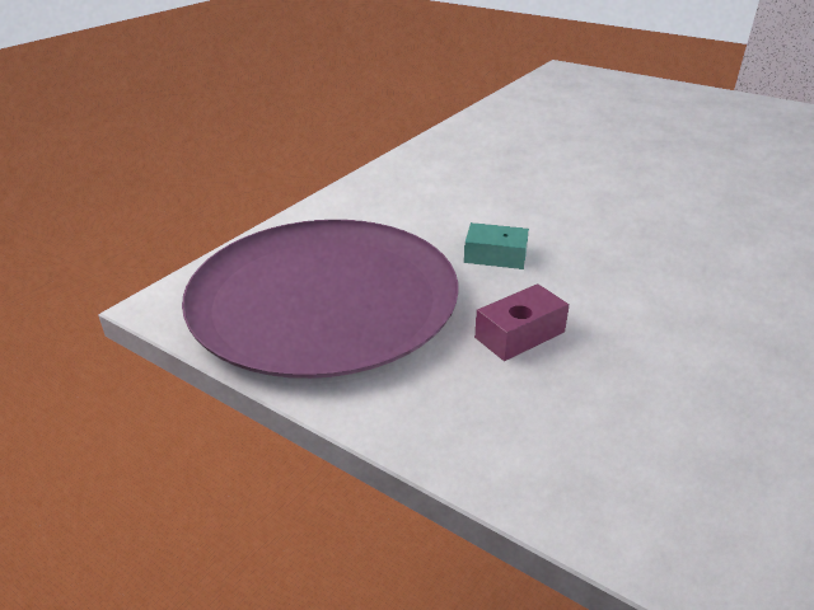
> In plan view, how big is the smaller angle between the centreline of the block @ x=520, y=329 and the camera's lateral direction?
34 deg.
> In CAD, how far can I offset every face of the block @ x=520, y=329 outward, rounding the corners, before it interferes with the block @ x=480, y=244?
74 millimeters.
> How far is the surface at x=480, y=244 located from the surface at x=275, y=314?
224 millimeters.
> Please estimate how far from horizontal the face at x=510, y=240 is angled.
2 deg.
